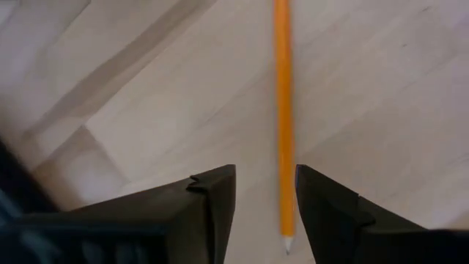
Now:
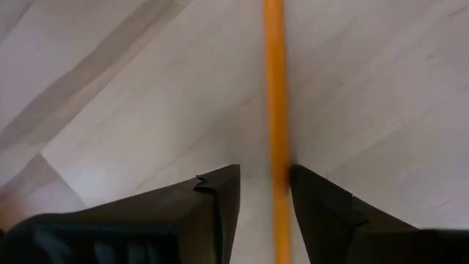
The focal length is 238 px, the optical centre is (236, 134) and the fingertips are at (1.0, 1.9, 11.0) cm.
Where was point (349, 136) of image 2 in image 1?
[343, 108]
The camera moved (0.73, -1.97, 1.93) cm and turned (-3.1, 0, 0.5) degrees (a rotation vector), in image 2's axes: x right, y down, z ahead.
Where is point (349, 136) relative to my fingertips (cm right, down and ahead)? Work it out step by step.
Same point in image 1: (343, 108)
Lens distortion: small
With the camera's turn undone = (343, 108) rotated by (3.1, 0, -0.5) degrees = (344, 94)
Disparity in y = 94 − 136 = -42 px
Pixels from centre = 94 − 134 = -40 px
Depth = (focal length × move down − pixels from centre × move ahead) ÷ disparity = (238 × (-1.97) − (-40) × 1.93) ÷ (-42) = (-468.86 − (-77.2)) ÷ (-42) = -391.66 ÷ (-42) = 9.3 cm
Right of the camera = (x − centre x) × depth ÷ focal length = (349 − 236) × 9.3 ÷ 238 = 4.4 cm
Down from the camera = (y − centre y) × depth ÷ focal length = (136 − 134) × 9.3 ÷ 238 = 0.1 cm
Offset = (right, down, depth) − fingertips = (4.4, 0.1, 9.3) − (1.0, 1.9, 11.0) = (3.4, -1.8, -1.7) cm
If I closed now, would that point be between the fingertips? no
